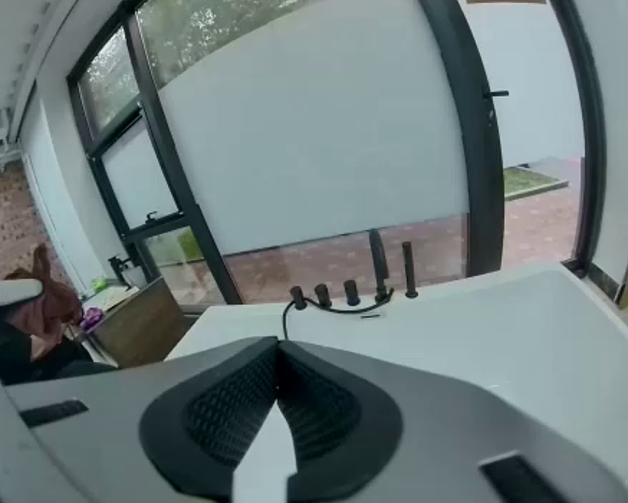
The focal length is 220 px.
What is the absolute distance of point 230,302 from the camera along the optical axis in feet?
4.87

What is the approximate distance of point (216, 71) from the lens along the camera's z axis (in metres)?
0.85

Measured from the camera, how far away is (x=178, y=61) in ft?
2.71

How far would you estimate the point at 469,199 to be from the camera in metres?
0.97

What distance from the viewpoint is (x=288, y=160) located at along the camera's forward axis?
103.3 centimetres

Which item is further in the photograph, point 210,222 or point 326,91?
point 210,222

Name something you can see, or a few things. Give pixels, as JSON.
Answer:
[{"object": "bathtub", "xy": [518, 351]}]

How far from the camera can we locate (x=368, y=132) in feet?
3.01

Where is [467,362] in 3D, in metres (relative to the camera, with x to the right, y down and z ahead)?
(0.399, 0.287, 0.483)

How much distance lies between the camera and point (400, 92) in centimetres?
81.1

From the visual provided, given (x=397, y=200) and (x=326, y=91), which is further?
(x=397, y=200)

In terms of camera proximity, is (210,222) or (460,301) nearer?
(460,301)

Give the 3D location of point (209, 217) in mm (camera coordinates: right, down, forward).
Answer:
(-668, -212, 1272)

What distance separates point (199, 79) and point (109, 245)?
1507 millimetres

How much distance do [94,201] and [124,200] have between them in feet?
0.94

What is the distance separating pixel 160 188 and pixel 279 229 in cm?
89.2

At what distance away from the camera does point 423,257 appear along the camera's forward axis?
117.1 centimetres

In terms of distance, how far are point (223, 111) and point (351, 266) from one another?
3.688ft
